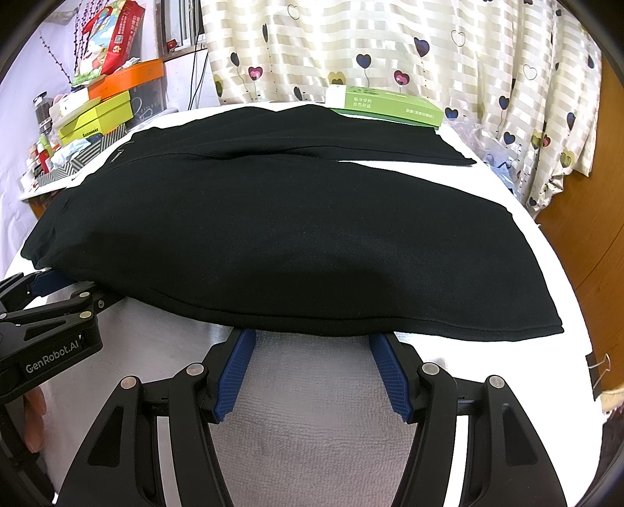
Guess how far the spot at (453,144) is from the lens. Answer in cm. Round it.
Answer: about 34 centimetres
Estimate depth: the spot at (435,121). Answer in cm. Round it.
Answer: about 37 centimetres
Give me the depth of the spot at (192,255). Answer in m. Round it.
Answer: about 0.14 metres
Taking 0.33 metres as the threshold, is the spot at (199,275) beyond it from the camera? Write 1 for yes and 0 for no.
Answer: 0
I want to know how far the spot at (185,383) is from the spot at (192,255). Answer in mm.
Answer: about 96 millimetres
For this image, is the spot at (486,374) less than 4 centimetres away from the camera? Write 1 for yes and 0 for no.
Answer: 0
